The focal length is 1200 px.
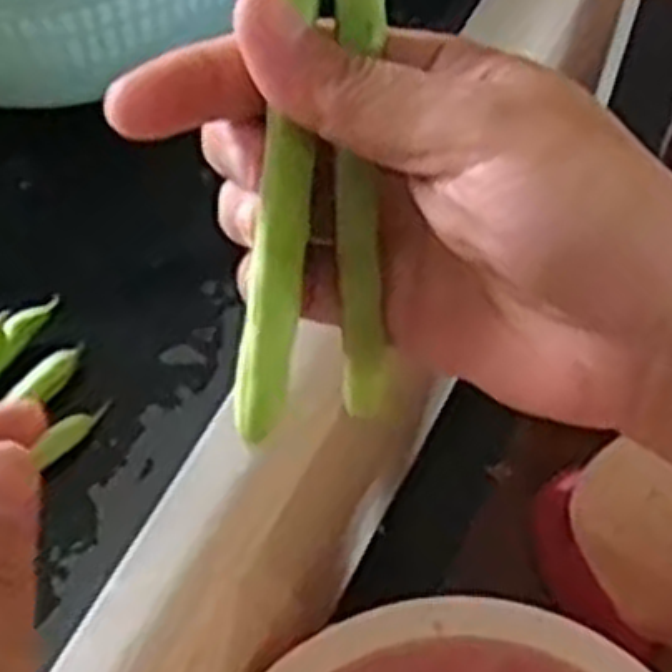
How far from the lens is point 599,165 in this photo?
236 millimetres

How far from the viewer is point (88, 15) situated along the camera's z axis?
0.415m

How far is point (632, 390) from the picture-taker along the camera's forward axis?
10.01 inches

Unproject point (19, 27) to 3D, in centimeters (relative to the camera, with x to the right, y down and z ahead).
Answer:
(-10.9, -10.7, 41.9)

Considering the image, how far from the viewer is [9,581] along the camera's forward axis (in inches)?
9.28

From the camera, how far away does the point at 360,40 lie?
0.264 m

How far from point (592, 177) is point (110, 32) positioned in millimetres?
243

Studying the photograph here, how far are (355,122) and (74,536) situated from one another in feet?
0.715

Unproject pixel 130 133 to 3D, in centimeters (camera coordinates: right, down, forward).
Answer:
(-4.4, -4.3, 25.8)

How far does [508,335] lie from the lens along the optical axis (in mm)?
265

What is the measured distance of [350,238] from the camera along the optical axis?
0.279 meters

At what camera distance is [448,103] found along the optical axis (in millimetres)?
243

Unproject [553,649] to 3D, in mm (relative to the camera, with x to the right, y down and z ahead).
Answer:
(93, 134, 513)

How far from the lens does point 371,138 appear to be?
0.249 meters
